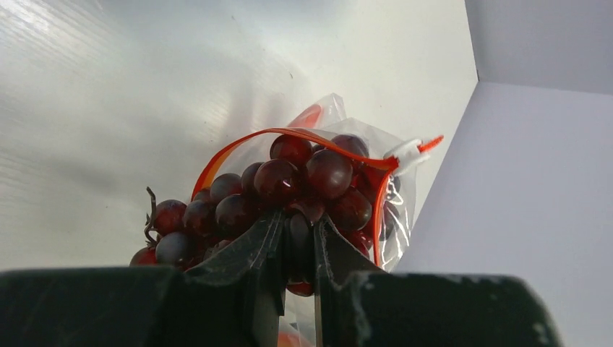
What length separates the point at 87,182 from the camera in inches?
9.09

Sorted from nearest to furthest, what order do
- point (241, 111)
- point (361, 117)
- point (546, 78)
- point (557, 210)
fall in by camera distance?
point (241, 111), point (361, 117), point (557, 210), point (546, 78)

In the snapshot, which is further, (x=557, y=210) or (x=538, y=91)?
(x=538, y=91)

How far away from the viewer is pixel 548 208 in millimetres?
707

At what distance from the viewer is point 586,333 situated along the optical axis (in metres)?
0.620

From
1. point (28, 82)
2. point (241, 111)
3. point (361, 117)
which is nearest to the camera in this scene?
point (28, 82)

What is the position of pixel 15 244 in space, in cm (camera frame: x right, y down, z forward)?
(-20.0, 4.6, 21.0)

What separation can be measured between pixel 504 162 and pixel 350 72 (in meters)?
0.568

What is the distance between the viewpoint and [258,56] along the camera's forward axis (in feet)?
1.017

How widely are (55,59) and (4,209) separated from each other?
102 mm

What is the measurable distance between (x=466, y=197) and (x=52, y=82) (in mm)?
824

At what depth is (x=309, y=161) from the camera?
5.45 inches

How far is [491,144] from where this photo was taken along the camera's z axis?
0.806 meters

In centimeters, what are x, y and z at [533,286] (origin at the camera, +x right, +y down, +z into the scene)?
(48.3, 23.8, 67.4)

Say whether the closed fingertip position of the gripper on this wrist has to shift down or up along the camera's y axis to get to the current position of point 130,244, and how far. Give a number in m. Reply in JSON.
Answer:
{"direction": "down", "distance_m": 0.042}

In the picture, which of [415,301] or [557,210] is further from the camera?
[557,210]

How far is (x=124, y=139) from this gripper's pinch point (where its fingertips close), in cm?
17.3

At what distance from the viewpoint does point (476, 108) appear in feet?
2.812

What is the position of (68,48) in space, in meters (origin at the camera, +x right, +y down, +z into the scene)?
(-0.157, -0.084, 0.201)

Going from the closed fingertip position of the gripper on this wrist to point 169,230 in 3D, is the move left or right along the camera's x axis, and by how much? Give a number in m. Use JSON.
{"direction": "left", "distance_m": 0.063}

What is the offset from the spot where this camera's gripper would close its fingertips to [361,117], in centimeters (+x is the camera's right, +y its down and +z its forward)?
(8.2, -10.7, 32.9)

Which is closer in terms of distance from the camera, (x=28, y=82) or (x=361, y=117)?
(x=28, y=82)

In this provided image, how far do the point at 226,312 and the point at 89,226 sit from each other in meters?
0.247

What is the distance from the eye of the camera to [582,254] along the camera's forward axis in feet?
2.150

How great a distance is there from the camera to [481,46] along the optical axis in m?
0.773

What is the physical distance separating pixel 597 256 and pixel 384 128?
0.540m

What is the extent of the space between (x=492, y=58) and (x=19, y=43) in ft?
2.966
